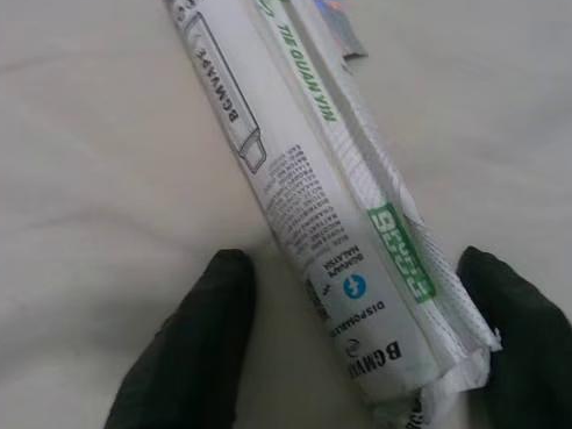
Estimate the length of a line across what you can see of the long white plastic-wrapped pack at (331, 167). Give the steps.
Real span ~ 2.8 cm
Endpoints: (260, 206), (379, 142)
Span in pixels = sqrt((379 - 260)**2 + (206 - 142)**2) = 135 px
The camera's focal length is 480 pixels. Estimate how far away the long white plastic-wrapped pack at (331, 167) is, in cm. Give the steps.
Depth = focal length * real span / span in pixels = 480 * 2.8 / 135 = 10.0 cm
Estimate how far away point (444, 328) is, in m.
0.082
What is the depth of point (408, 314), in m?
0.082
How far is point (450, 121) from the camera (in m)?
0.123
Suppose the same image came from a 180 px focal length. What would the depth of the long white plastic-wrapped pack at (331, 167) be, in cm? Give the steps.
Depth = focal length * real span / span in pixels = 180 * 2.8 / 135 = 3.7 cm
